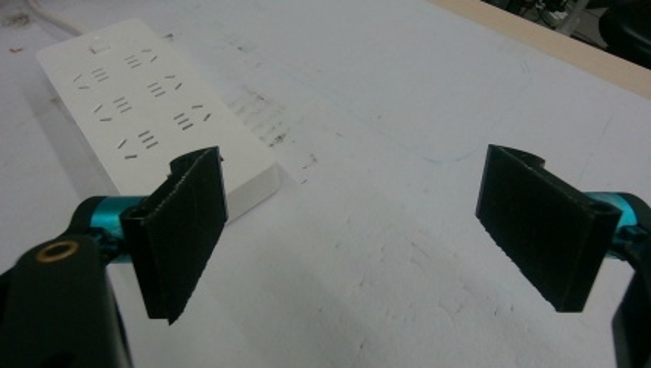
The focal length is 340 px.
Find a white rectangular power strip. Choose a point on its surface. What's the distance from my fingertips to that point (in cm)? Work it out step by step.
Where the fingertips would meet: at (351, 203), depth ≈ 11.2 cm
White rectangular power strip: at (149, 115), depth ≈ 22.7 cm
Forward = object depth - fingertip depth = 22.7 - 11.2 = 11.5 cm
Right of the fingertips ≈ -12.8 cm
Down from the fingertips ≈ -5.3 cm
Distance = √(forward² + right² + down²) = √(11.5² + (-12.8)² + (-5.3)²) = 18.0 cm
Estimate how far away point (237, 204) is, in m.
0.204
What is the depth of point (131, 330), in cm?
17.7
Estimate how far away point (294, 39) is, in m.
0.331
